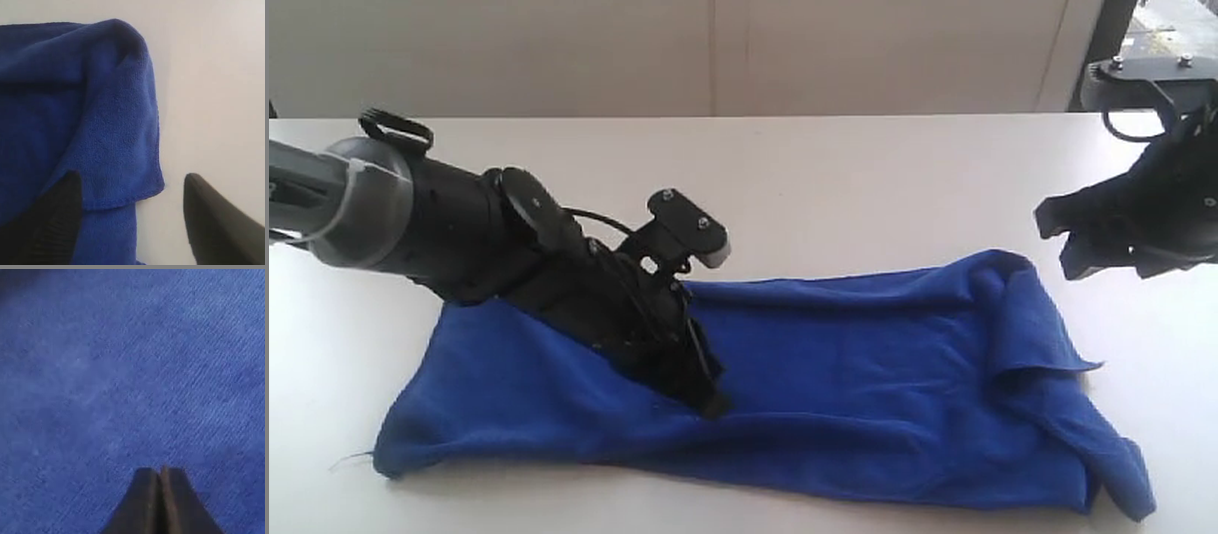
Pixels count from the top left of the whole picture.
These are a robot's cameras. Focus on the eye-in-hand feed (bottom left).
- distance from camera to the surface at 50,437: 13.7 centimetres
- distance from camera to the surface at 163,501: 9.7 centimetres
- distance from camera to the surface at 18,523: 13.1 centimetres
